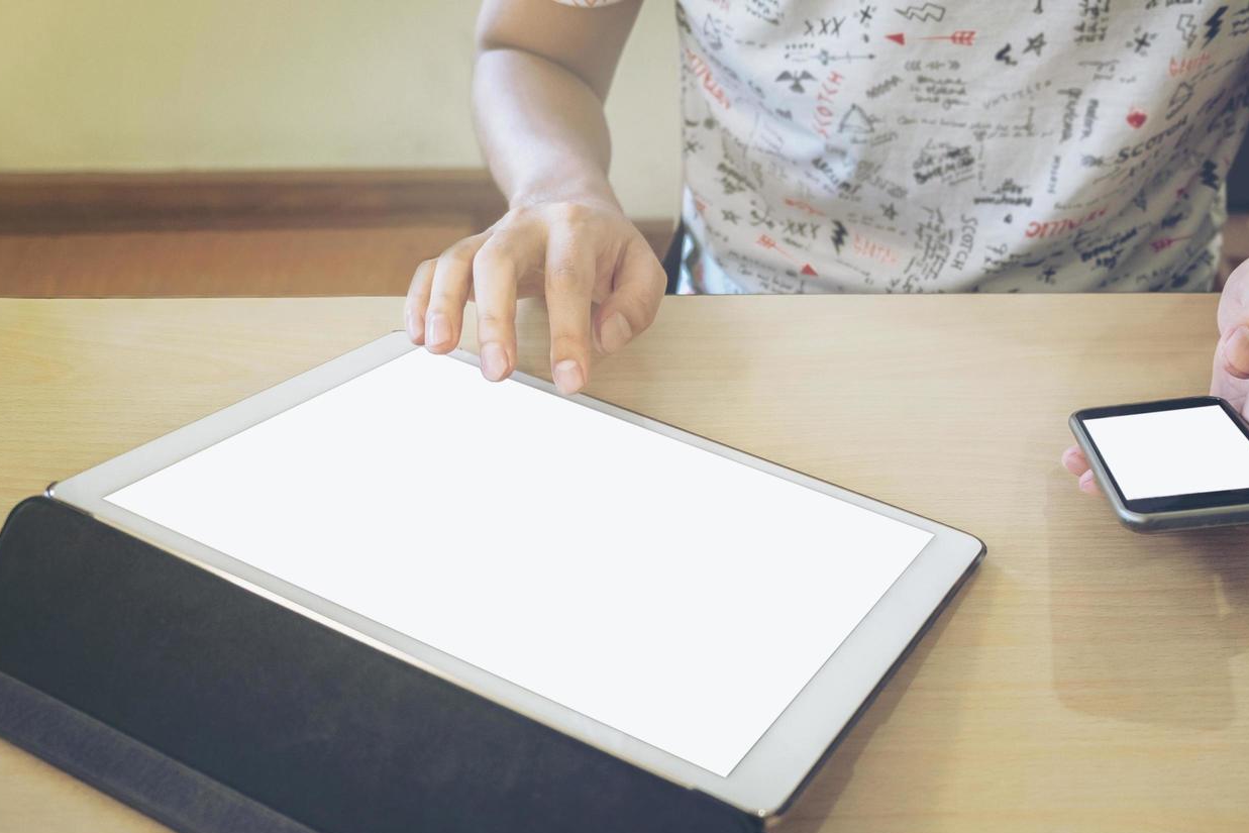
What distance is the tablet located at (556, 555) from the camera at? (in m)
0.427 meters
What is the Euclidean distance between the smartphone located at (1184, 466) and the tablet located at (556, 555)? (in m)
0.216 meters
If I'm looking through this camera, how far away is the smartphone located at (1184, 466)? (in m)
0.455 meters
